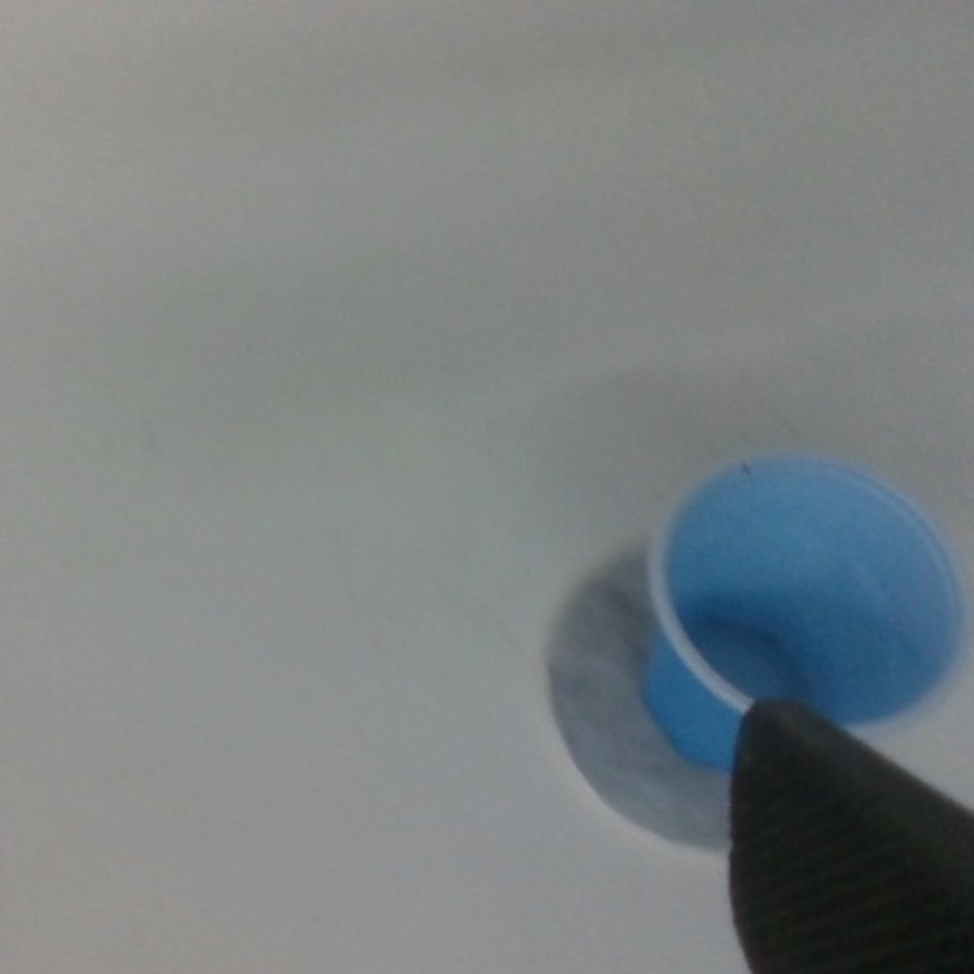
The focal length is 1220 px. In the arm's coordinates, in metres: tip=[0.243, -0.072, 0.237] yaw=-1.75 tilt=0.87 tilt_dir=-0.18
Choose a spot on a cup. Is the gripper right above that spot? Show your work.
Cup: pixel (807, 596)
Where the gripper would land: below the image
Error right in the image: about 0.122 m
Error up in the image: about 0.093 m
Image right, in the arm's axes = (cos(yaw), sin(yaw)) = (cos(-1.75), sin(-1.75)) = (-0.178, -0.984)
Image up, in the arm's axes = (-sin(yaw), cos(yaw)) = (0.984, -0.178)
Move = error right * image right + error up * image up = 0.122 * (-0.178, -0.984) + 0.093 * (0.984, -0.178) = (0.070, -0.137) m
Target = tip + move = (0.243, -0.072) + (0.070, -0.137) = (0.313, -0.209) m
Length of the move = sqrt(0.070^2 + (-0.137)^2) = 0.154 m
Lined up (within 0.02 m)? 0.154 >= 0.02, so no
